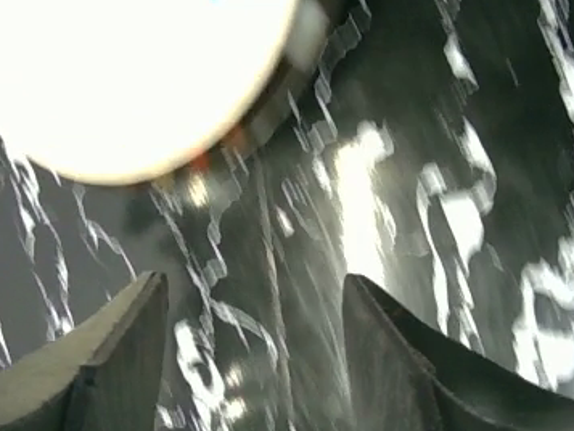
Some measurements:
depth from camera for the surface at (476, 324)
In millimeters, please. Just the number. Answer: 259
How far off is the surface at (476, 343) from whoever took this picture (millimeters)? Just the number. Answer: 261
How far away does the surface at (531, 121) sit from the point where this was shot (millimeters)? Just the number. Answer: 233
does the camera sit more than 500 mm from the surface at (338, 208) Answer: No.
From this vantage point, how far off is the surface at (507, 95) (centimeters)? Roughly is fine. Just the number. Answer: 24
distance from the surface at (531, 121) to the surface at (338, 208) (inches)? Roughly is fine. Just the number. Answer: 3
